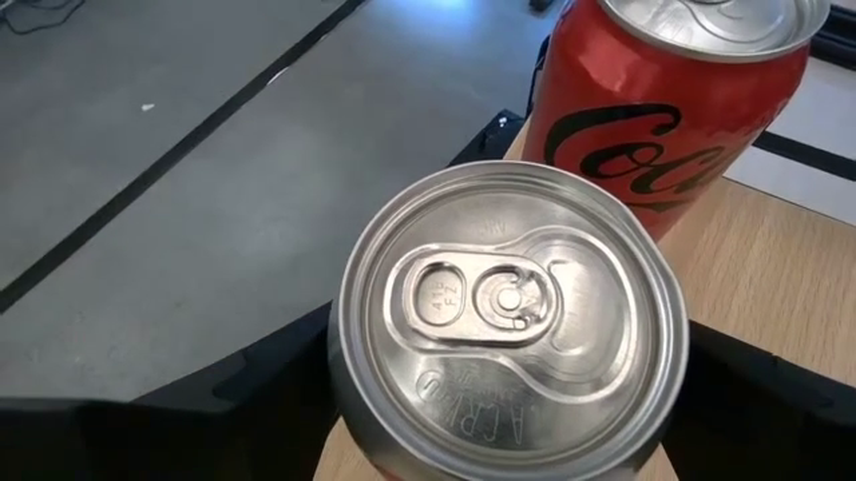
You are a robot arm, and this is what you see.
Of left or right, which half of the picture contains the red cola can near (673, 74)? right
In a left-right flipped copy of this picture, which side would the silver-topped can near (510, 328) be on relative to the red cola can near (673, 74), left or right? right
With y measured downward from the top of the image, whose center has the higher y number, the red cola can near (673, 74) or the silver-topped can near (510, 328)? the silver-topped can
